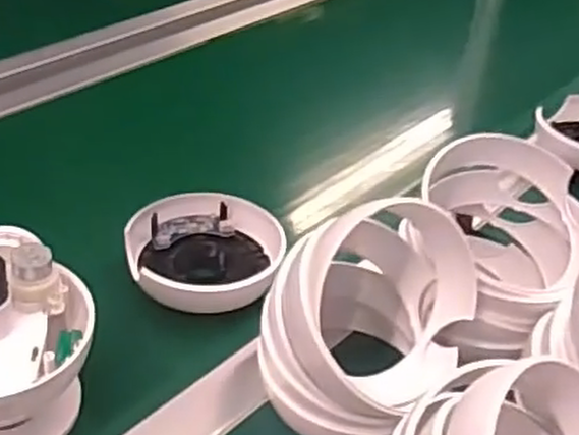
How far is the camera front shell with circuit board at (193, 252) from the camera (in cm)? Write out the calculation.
Endpoints: (124, 251), (286, 251)
True size ≈ 12.2 cm
Apparent size = 286 − 124 = 162 px
Focal length ≈ 750 px
Depth = focal length × true size ÷ apparent size = 750 × 12.2 ÷ 162 = 56.5 cm
